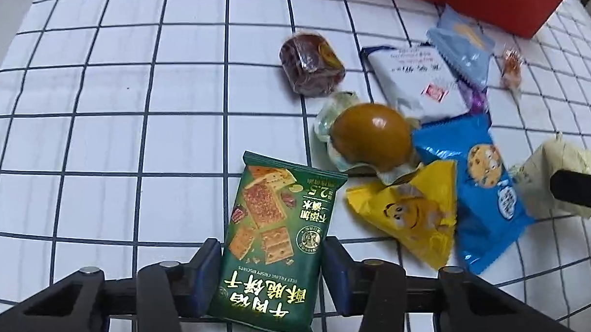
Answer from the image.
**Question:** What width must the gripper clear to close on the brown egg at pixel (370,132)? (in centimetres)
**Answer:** 4.5 centimetres

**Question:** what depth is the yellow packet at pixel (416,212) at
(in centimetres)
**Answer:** 17.1 centimetres

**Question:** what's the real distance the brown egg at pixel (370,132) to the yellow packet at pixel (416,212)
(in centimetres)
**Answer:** 4.8 centimetres

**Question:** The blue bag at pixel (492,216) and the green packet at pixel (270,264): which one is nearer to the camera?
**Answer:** The green packet

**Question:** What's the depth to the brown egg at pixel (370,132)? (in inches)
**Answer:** 7.4 inches

